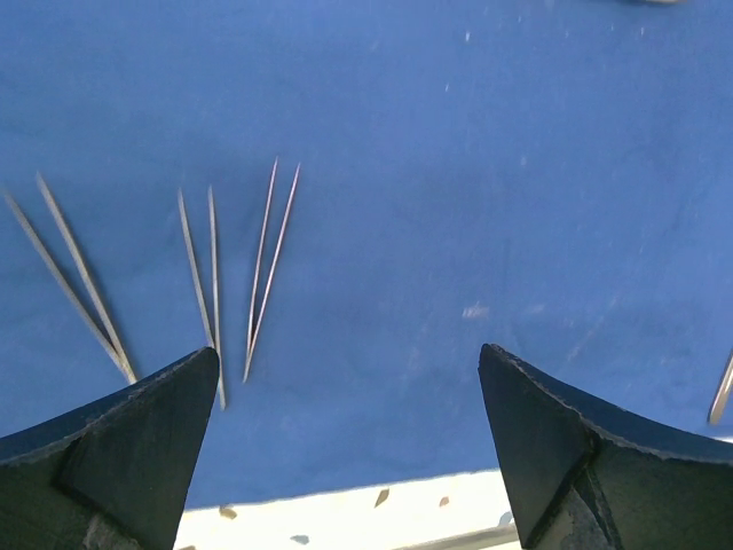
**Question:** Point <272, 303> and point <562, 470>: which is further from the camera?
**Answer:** Point <272, 303>, it's more distant.

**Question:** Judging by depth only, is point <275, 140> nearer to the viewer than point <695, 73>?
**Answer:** Yes

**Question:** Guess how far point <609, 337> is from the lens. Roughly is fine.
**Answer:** 33 cm, roughly.

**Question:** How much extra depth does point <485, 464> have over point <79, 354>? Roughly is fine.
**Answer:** It's 9 cm farther away.

